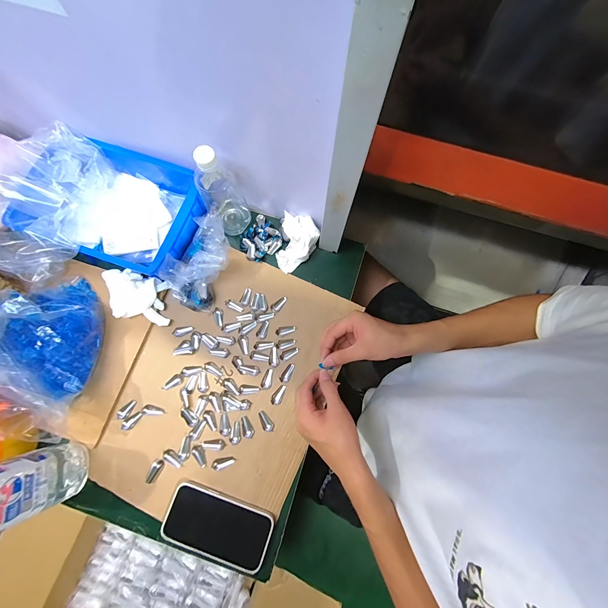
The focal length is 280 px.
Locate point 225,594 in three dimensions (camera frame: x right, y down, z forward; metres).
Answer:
(-0.172, 0.641, 0.620)

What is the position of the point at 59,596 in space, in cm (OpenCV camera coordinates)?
(-53.6, 64.1, 61.6)

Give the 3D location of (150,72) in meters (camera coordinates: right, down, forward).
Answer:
(-0.197, -0.298, 0.362)

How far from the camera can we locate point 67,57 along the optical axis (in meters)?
0.372

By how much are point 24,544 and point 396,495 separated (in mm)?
927

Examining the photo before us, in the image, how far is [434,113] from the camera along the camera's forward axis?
539 mm

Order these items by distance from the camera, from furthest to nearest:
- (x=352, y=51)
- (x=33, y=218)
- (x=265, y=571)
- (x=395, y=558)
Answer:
(x=33, y=218) > (x=265, y=571) > (x=395, y=558) > (x=352, y=51)

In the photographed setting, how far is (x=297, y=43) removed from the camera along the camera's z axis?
276 millimetres

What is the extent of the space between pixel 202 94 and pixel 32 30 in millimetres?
211

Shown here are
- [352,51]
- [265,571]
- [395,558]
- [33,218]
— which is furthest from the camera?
[33,218]

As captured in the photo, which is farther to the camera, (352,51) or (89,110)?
(89,110)

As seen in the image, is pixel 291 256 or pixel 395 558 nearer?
pixel 395 558

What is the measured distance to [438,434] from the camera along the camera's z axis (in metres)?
0.330

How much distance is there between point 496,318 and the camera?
404 millimetres

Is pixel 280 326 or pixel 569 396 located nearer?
pixel 569 396

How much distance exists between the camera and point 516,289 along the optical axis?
0.902 meters

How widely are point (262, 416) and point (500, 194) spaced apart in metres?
0.508

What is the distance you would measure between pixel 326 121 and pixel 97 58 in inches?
12.15

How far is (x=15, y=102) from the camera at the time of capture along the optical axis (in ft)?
1.625

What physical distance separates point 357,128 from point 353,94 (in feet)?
0.122

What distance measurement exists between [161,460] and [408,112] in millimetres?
777

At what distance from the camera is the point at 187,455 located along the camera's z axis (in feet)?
1.537

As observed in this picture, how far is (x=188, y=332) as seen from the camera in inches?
20.61
